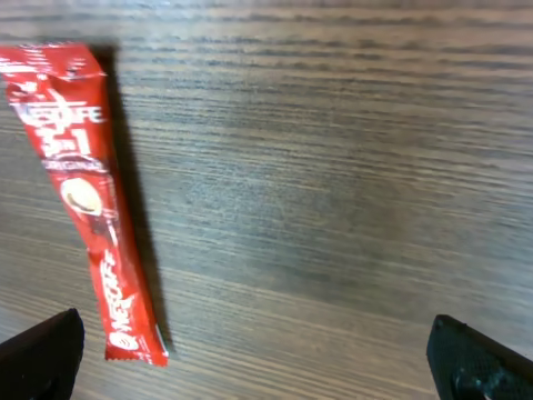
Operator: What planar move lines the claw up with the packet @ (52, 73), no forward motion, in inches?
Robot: left by 2.4 inches; up by 2.4 inches
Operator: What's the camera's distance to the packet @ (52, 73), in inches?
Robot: approximately 4.2 inches
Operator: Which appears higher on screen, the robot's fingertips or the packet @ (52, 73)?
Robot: the packet @ (52, 73)
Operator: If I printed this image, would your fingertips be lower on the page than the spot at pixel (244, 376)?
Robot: no
